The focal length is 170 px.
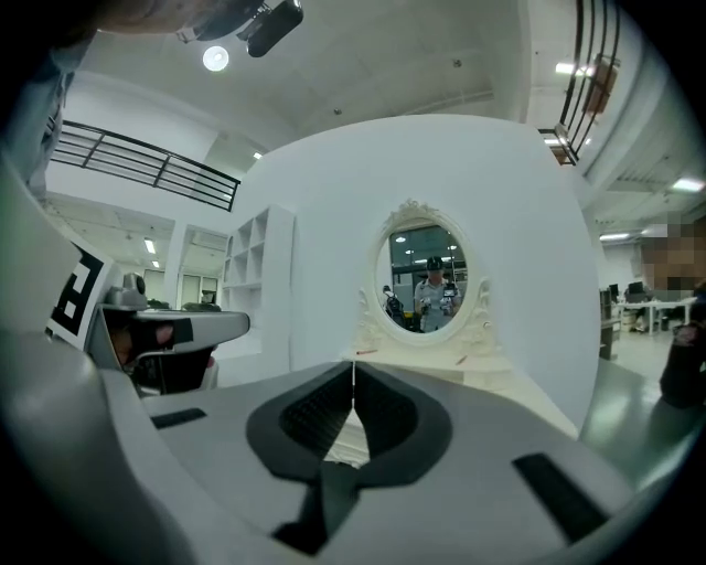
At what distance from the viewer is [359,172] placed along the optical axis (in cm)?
103.1

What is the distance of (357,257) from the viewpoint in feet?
3.19

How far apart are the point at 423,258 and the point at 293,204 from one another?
125.3 centimetres

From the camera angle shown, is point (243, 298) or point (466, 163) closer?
point (466, 163)

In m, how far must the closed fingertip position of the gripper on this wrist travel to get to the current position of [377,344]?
0.77

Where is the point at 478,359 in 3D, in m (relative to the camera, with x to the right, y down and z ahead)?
(0.515, 0.320, 0.550)

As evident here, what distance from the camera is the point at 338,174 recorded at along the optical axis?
3.746 feet

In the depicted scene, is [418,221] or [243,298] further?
[243,298]

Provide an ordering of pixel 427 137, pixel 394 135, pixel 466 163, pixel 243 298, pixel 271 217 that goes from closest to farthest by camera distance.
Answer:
pixel 466 163
pixel 427 137
pixel 394 135
pixel 271 217
pixel 243 298

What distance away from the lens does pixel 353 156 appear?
3.555 ft

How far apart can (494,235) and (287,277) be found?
135.8 cm

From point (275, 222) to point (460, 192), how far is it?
126.2cm

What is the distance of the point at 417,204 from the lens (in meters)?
0.75

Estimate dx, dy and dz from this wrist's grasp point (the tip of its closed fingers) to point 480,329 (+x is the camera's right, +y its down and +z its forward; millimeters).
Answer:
(538, 147, 471)

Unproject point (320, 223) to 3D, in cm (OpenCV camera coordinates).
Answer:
(-23.8, -42.9, 118.5)

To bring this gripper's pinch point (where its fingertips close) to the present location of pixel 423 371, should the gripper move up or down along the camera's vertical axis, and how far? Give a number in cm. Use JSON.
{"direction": "down", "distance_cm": 30.3}

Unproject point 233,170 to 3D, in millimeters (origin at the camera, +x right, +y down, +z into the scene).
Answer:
(-3055, -2841, 3251)

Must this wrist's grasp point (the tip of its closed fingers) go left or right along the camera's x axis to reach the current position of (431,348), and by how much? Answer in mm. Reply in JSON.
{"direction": "right", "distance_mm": 365}

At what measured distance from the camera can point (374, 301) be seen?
83.8cm

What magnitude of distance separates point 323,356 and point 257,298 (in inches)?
36.91

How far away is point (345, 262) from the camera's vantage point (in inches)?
40.10

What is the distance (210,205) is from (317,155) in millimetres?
2460

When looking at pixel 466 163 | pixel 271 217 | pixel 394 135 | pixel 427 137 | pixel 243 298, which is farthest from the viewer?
pixel 243 298

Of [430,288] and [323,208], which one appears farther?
[323,208]

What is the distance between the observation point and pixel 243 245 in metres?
1.57

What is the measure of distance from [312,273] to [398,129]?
1208mm

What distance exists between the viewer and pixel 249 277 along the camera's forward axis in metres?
1.25
